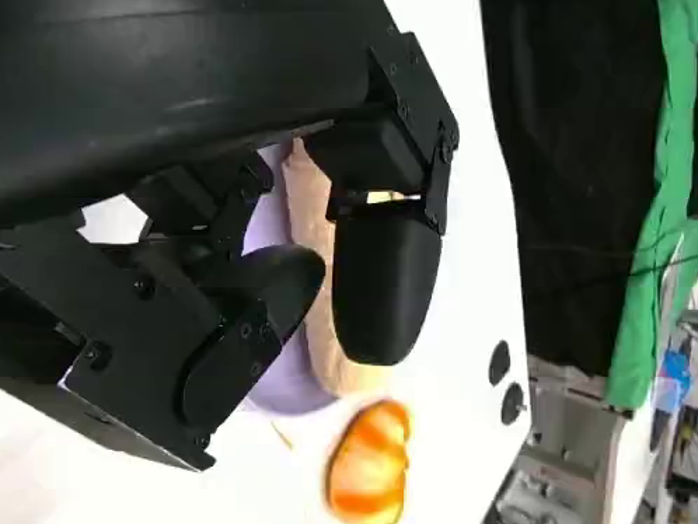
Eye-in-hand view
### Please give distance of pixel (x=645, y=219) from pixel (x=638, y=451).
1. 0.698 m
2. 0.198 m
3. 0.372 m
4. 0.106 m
1

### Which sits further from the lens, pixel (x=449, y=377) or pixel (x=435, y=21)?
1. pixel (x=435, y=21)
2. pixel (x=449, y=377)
2

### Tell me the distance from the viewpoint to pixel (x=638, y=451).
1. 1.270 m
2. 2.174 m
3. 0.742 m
1

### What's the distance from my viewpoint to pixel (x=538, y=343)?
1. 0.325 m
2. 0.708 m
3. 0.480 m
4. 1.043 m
4

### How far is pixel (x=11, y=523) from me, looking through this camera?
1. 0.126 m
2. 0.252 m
2

